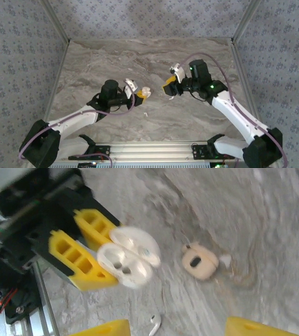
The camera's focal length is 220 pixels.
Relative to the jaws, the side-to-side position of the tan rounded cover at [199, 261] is 3 cm to the right.
